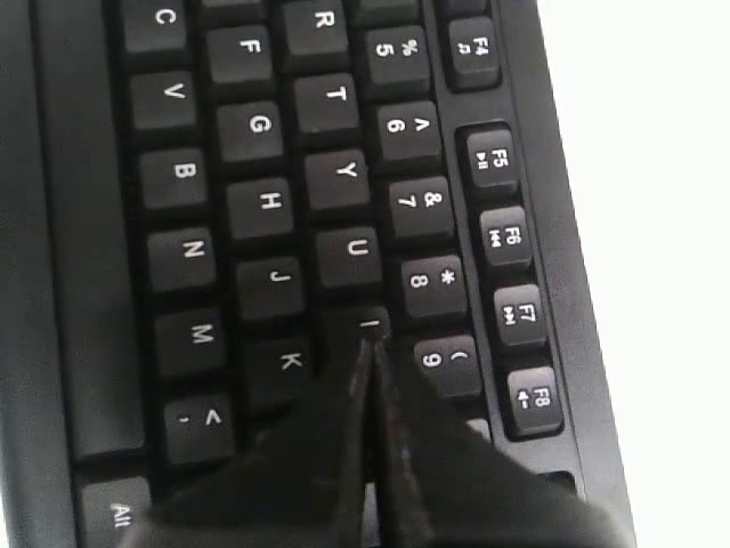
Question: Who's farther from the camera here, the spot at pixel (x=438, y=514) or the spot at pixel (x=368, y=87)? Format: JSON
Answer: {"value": "spot at pixel (x=368, y=87)"}

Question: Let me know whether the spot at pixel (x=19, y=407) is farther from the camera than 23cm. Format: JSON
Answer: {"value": false}

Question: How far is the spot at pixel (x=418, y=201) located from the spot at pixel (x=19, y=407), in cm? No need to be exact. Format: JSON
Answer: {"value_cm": 10}

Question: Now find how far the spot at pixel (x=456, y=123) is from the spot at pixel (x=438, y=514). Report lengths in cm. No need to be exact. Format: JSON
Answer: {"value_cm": 10}

